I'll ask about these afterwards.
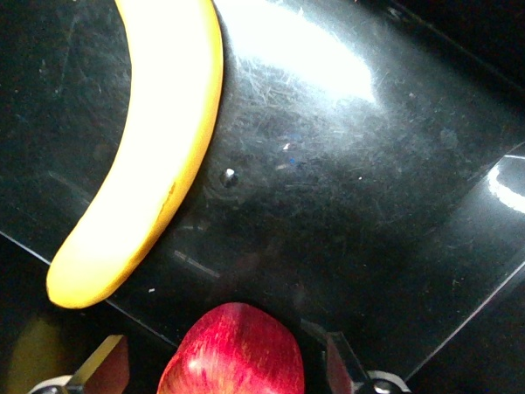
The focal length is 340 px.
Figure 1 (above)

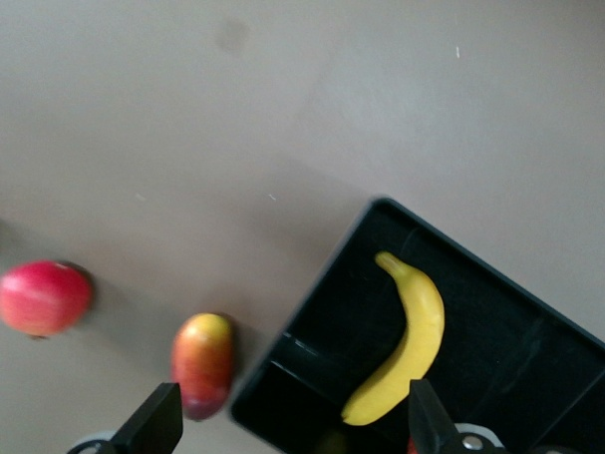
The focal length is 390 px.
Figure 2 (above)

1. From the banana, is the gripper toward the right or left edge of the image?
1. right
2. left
2
